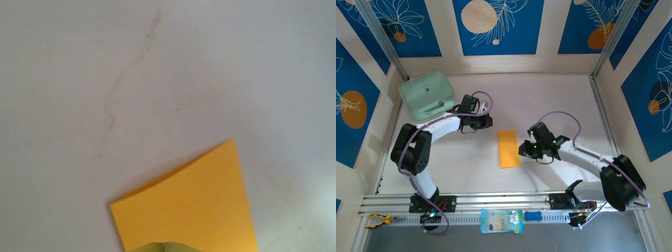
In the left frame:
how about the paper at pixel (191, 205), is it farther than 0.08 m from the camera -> yes
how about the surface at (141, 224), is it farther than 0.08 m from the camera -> yes
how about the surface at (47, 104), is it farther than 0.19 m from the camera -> no
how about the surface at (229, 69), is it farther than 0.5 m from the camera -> no
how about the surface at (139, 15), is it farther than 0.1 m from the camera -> yes
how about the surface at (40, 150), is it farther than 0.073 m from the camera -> yes
